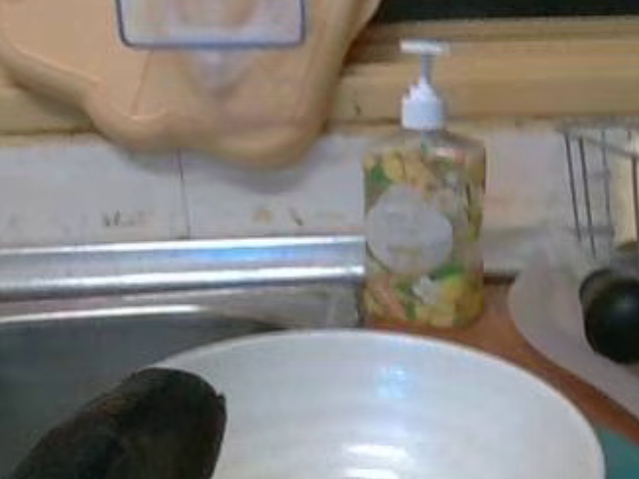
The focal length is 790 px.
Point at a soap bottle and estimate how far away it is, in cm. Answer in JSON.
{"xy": [423, 173], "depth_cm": 50.3}
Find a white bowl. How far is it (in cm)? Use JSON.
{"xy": [492, 462], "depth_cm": 28.7}
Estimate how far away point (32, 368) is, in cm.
56.8
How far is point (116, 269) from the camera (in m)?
0.618
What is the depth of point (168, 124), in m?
0.596
